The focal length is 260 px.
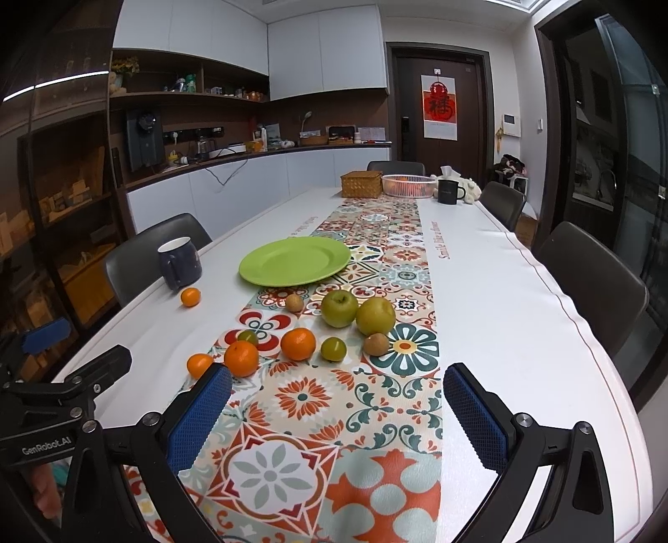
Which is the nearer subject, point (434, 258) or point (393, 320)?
point (393, 320)

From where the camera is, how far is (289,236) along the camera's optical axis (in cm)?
67.2

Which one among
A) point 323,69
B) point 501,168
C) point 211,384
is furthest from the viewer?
point 501,168

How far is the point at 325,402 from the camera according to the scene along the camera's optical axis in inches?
9.43

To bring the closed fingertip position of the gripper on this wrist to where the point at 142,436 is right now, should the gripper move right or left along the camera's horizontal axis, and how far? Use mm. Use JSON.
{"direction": "left", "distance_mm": 61}

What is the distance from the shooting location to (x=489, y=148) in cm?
179.9

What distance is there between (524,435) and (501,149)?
2583 millimetres

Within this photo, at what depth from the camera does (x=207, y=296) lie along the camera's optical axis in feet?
1.407

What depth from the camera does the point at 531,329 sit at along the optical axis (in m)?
0.297

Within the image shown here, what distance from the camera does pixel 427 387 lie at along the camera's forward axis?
0.245 m

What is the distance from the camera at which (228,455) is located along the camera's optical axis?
0.605 ft

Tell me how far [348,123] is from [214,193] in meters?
1.451

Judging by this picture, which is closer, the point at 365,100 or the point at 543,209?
the point at 543,209

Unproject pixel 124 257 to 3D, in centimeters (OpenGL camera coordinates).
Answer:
(-52.1, 7.3, -46.6)

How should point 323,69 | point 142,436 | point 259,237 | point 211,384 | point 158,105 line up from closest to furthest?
point 142,436, point 211,384, point 259,237, point 158,105, point 323,69

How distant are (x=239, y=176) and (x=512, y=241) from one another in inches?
59.87

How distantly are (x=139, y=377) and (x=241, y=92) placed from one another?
2.441 m

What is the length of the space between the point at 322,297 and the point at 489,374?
10.54 inches

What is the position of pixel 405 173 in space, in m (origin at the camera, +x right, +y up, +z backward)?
(0.398, 0.675, -1.389)

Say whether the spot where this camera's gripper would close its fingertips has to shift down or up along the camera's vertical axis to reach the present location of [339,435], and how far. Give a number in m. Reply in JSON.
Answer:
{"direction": "down", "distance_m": 0.097}

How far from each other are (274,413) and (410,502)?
15.4 cm

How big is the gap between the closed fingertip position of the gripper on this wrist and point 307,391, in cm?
14.6

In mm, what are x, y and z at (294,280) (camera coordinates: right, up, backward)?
(-72, 13, -429)

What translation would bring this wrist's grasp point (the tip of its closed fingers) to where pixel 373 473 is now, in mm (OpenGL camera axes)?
(28, -116, -42)

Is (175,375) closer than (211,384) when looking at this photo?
No

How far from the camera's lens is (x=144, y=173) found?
3.622ft

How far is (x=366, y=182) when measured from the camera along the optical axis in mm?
1009
